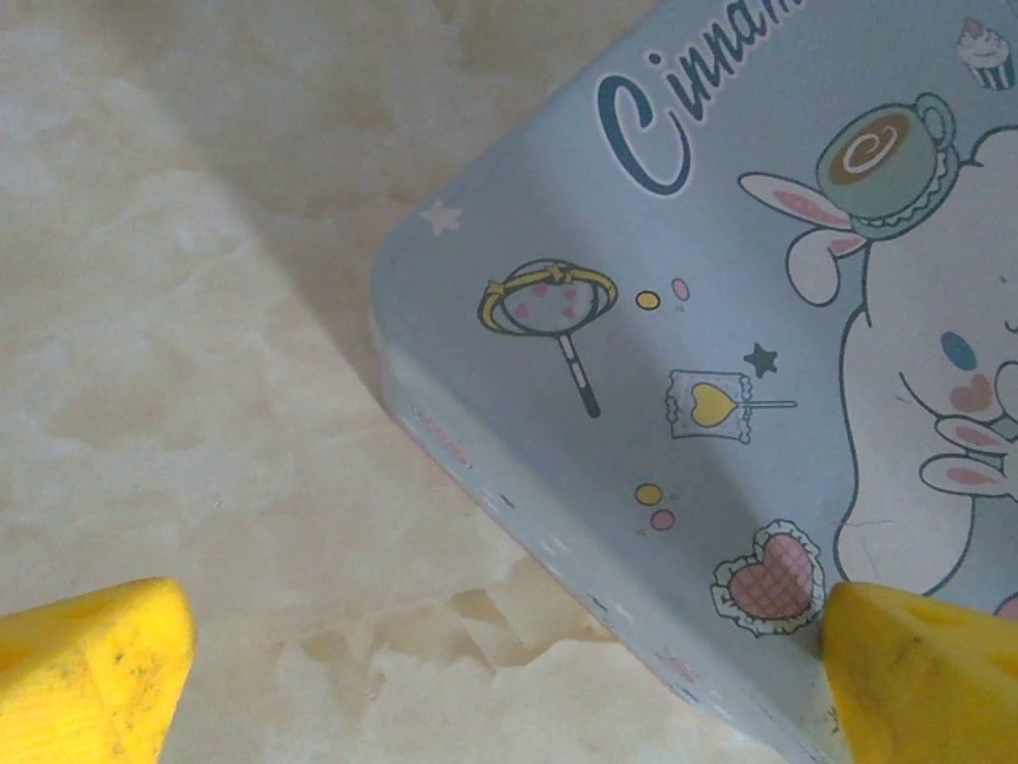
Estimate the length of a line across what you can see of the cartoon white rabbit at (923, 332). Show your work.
Physical size ≈ 7.5 cm
Edges: (868, 113), (971, 520)
Apparent size = √((971 - 868)² + (520 - 113)²) = 420 px
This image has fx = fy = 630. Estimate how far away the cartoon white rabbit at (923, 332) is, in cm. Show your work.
Distance from the camera = focal length × physical size / apparent size = 630 × 7.5 / 420 = 11.2 cm
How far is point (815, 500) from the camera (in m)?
0.097
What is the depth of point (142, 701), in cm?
8.4
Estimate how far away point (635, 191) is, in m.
0.102
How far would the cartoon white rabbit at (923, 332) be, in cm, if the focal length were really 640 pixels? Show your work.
Distance from the camera = focal length × physical size / apparent size = 640 × 7.5 / 420 = 11.4 cm
